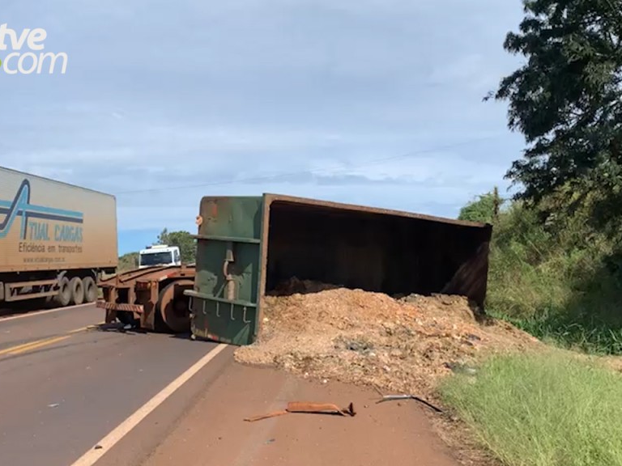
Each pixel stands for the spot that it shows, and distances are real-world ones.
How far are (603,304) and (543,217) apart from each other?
12.0 feet

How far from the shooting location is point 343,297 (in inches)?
504

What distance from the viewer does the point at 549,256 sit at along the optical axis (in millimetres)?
24044

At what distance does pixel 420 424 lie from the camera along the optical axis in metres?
6.59

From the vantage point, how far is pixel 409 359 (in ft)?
30.6

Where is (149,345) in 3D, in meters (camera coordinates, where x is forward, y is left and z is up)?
(11.94, 2.86, -2.01)

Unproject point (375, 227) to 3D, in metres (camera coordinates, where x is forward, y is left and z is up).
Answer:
(16.18, -1.57, 0.13)

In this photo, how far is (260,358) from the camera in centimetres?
993

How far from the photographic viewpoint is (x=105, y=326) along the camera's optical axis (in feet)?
50.2

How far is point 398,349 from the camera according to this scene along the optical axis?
387 inches

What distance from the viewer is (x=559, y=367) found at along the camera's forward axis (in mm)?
7658

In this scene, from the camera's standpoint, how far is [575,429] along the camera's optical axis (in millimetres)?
5220

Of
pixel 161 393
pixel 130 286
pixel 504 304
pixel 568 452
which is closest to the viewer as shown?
pixel 568 452

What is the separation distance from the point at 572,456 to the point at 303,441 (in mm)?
2324

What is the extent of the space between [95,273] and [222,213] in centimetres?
1681

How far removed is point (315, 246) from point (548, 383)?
889 cm

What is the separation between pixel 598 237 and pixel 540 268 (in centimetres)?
254

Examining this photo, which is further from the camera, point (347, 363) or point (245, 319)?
point (245, 319)

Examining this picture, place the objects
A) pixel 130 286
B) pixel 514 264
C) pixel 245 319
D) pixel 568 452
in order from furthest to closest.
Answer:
1. pixel 514 264
2. pixel 130 286
3. pixel 245 319
4. pixel 568 452

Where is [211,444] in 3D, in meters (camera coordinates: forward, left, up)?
(5.86, 0.86, -1.85)

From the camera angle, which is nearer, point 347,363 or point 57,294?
point 347,363

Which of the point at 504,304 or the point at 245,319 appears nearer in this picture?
the point at 245,319

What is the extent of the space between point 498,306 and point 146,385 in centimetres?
1413
